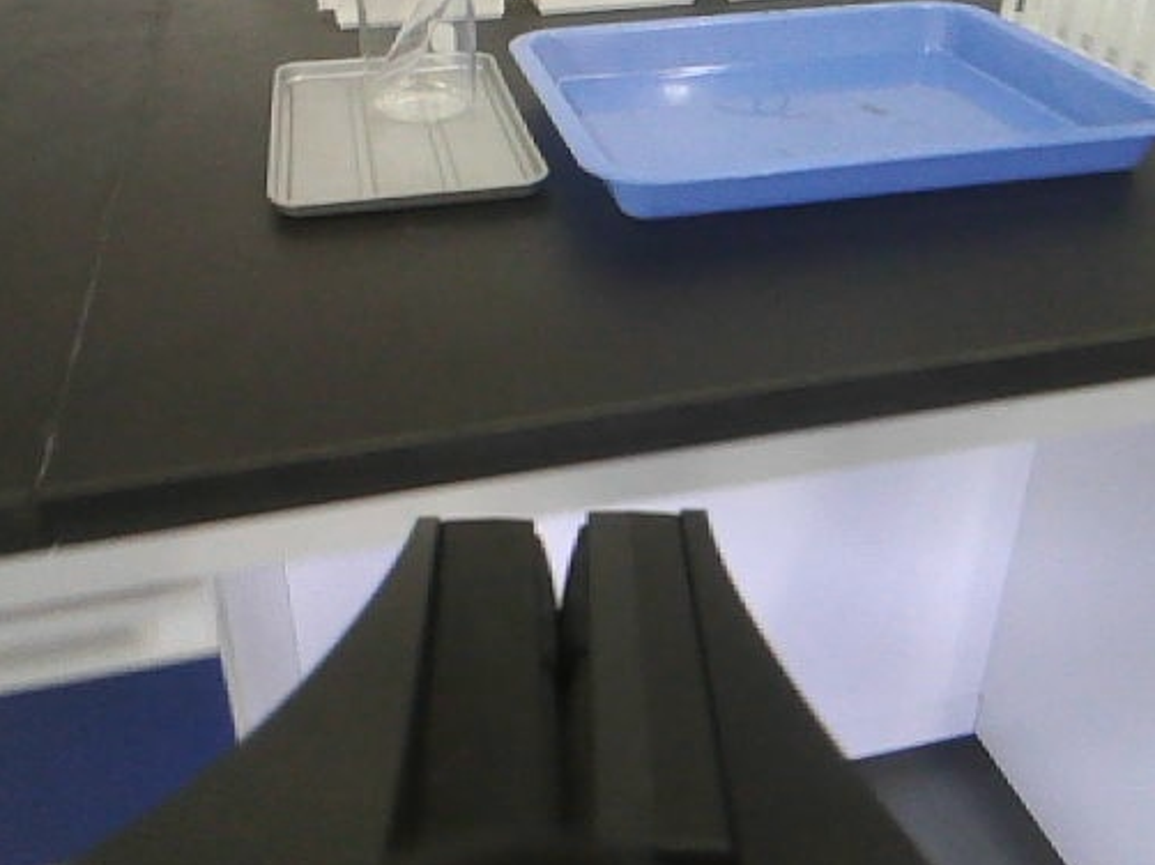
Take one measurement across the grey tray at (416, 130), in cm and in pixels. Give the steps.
True span ~ 14.7 cm
Edges: (271, 141), (523, 123)
Span in the image = sqrt((523 - 271)**2 + (141 - 123)**2) = 253 px
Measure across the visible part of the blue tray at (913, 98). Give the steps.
True span ~ 32.5 cm
Edges: (557, 126), (1135, 81)
Span in the image = sqrt((1135 - 557)**2 + (126 - 81)**2) = 580 px
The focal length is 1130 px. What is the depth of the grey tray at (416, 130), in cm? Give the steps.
Distance from the camera = focal length * true span / span in the image = 1130 * 14.7 / 253 = 65.7 cm
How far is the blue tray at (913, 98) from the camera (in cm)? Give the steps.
Distance from the camera = focal length * true span / span in the image = 1130 * 32.5 / 580 = 63.3 cm
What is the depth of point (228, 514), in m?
0.406
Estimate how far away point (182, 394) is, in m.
0.435
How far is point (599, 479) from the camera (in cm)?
44.2
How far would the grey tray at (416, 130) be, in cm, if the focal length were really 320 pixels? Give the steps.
Distance from the camera = focal length * true span / span in the image = 320 * 14.7 / 253 = 18.6 cm
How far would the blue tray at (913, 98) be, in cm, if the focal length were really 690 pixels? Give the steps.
Distance from the camera = focal length * true span / span in the image = 690 * 32.5 / 580 = 38.7 cm
